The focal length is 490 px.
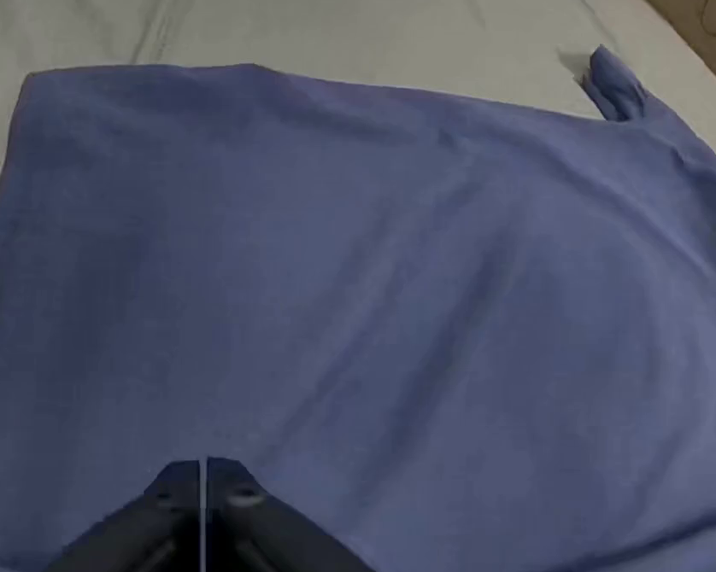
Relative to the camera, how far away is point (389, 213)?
0.26 metres

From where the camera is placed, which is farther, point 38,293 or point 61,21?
point 61,21

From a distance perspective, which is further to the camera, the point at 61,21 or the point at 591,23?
the point at 591,23

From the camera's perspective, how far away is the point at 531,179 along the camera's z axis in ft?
1.03

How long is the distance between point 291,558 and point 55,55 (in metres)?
0.33

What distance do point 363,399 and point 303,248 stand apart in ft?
0.25

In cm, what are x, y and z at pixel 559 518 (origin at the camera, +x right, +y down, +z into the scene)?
(10.2, 10.7, 20.9)

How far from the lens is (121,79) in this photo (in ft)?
0.84

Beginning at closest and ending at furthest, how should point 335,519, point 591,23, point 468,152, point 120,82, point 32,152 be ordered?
point 335,519 < point 32,152 < point 120,82 < point 468,152 < point 591,23

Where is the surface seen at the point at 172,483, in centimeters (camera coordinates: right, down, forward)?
(-3.7, 4.3, 9.2)

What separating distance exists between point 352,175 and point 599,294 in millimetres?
168

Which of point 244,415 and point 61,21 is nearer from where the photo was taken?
point 244,415

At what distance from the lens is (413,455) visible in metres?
0.20

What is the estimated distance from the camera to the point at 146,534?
7.3 cm

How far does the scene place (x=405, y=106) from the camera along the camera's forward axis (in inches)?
12.31

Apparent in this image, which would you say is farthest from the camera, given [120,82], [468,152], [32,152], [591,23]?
[591,23]

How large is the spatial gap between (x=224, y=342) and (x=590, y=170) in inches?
11.50

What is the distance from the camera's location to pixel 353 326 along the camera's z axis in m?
0.22

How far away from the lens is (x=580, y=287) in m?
0.28

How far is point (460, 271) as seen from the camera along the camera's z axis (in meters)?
0.26

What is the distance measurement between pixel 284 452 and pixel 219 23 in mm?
296

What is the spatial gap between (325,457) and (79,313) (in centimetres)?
11.9

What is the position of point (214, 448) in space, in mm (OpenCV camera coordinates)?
(-52, 63, 175)
